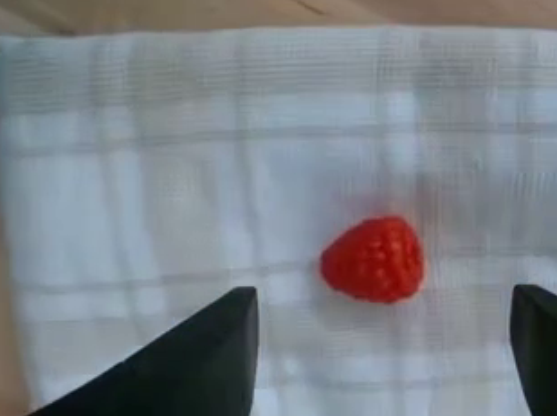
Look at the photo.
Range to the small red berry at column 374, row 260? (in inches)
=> It's roughly 6.1 inches from the lens.
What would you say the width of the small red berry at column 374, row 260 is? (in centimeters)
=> About 2.9 centimeters, judging by the image.
